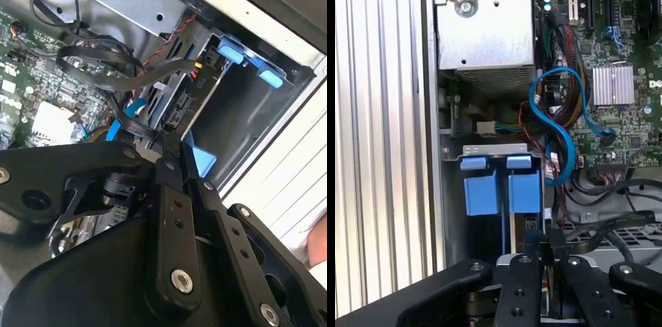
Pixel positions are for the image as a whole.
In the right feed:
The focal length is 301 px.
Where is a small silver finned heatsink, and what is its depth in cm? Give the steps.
Location: (613, 85)
Edge pixels: (612, 65), (613, 103)
Span in pixels = sqrt((613 - 612)^2 + (103 - 65)^2) = 38 px
True span ≈ 4.2 cm
Depth = focal length * true span / span in pixels = 301 * 4.2 / 38 = 33.3 cm
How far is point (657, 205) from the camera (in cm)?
34.2
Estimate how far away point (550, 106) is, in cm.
30.8
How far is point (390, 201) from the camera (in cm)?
37.2
